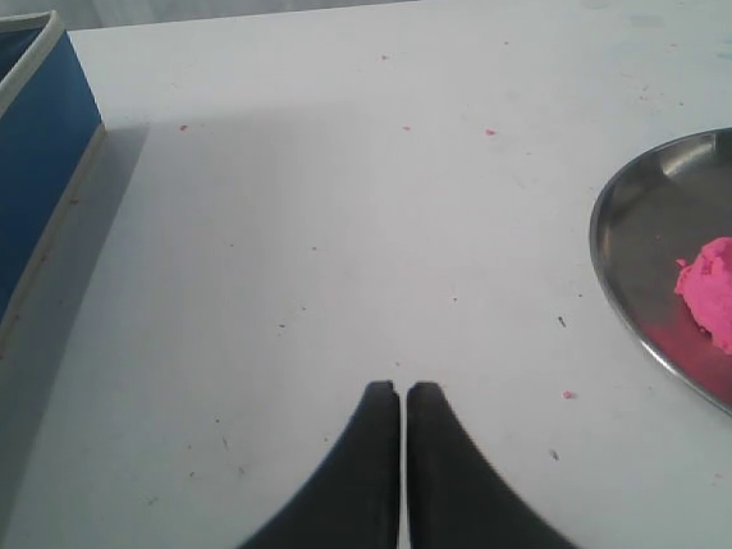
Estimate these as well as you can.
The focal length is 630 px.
Robot, how far are your fingertips from the blue box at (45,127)? about 38.5 cm
